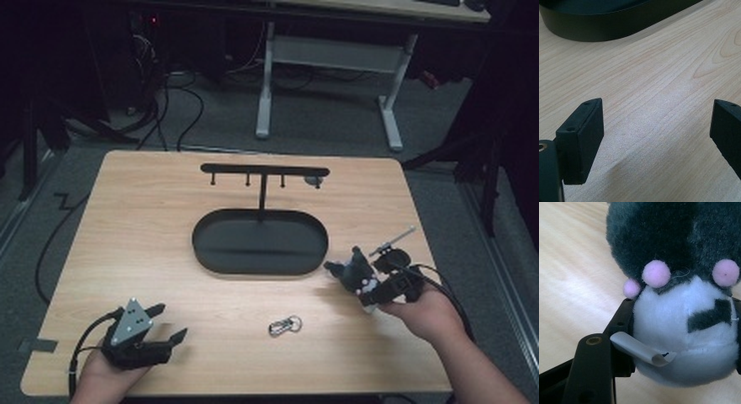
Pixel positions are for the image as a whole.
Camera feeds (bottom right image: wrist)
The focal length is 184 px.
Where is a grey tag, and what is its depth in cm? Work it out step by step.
Pixel: (641, 349)
Edge pixels: (610, 337), (670, 361)
Span in the image = sqrt((670 - 610)^2 + (361 - 337)^2) = 65 px
Actual span ≈ 2.6 cm
Depth = focal length * actual span / span in the image = 184 * 2.6 / 65 = 7.4 cm
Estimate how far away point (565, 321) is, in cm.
15.7
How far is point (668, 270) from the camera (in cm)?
7.5
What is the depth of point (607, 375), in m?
0.054
